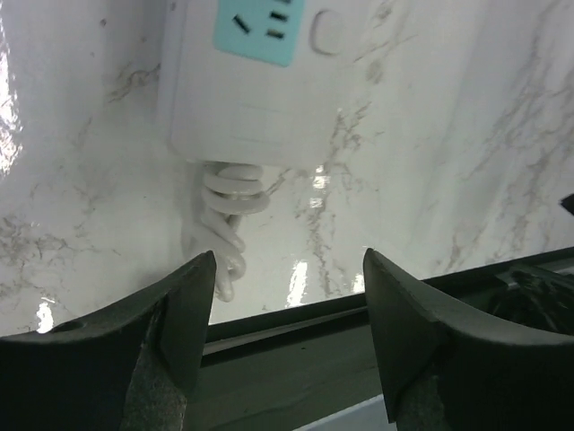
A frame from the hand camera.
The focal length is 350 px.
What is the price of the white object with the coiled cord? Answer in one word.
Unknown
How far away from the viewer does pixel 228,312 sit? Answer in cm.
roughly 23.6 centimetres
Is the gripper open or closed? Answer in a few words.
It is open.
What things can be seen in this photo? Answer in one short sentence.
A white power socket block with a coiled white cord lies on a white marble-patterned surface, with two black gripper fingers in front.
